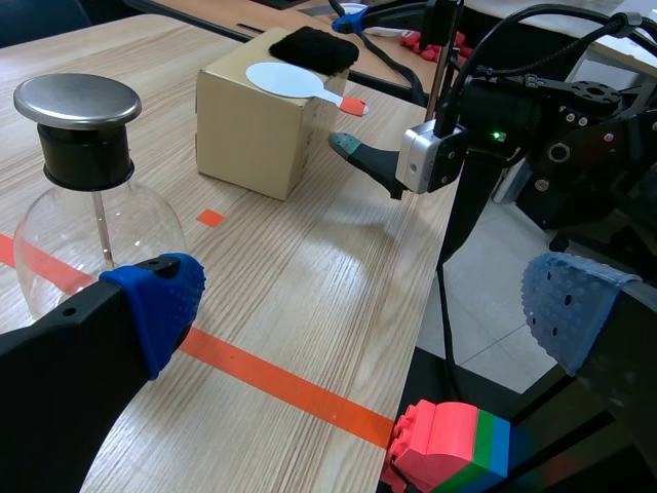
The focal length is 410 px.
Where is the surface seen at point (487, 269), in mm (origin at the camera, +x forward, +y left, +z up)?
(1576, -609, -59)

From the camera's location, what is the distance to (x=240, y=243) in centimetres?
34.9

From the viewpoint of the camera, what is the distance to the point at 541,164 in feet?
1.04

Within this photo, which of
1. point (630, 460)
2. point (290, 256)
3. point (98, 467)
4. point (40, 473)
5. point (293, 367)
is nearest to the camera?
point (40, 473)

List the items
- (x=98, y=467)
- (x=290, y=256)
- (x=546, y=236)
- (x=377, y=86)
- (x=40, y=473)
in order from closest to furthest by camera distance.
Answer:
(x=40, y=473), (x=98, y=467), (x=290, y=256), (x=377, y=86), (x=546, y=236)

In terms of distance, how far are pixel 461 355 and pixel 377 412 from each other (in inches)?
42.58

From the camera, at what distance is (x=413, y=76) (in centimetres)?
70.4

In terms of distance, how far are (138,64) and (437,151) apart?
0.48 metres

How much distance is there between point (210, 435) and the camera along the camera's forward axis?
0.769 ft

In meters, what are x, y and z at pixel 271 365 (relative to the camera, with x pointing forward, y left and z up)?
(0.274, 0.041, -0.075)

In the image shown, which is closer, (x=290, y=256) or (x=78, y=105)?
(x=78, y=105)

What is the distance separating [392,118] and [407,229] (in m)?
0.25

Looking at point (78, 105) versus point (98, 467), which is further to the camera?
point (98, 467)

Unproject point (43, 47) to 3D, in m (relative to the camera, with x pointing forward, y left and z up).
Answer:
(0.521, 0.375, 0.270)

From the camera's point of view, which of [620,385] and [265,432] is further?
[265,432]

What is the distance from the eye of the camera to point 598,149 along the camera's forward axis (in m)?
0.29

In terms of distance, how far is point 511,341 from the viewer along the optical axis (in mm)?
1341

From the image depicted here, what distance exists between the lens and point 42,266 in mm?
206

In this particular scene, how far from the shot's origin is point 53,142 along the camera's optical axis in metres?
0.18

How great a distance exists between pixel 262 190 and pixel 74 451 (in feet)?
1.13

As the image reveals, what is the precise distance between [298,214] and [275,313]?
4.83 inches

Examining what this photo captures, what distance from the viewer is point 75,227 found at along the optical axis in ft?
0.67

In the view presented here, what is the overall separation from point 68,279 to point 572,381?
0.838ft
